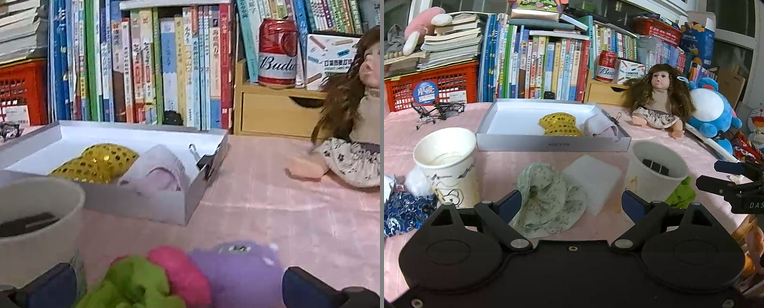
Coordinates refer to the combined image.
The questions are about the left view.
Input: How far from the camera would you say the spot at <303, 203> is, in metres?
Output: Approximately 0.380 m
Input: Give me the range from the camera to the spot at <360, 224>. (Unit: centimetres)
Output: Approximately 33.3 cm
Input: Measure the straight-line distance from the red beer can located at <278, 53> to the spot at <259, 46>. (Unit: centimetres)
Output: Approximately 4.4 cm
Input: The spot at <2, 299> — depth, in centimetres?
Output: Approximately 7.7 cm
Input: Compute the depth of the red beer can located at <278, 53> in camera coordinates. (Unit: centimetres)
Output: Approximately 55.6 cm
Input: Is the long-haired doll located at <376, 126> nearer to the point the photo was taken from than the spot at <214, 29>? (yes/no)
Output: Yes
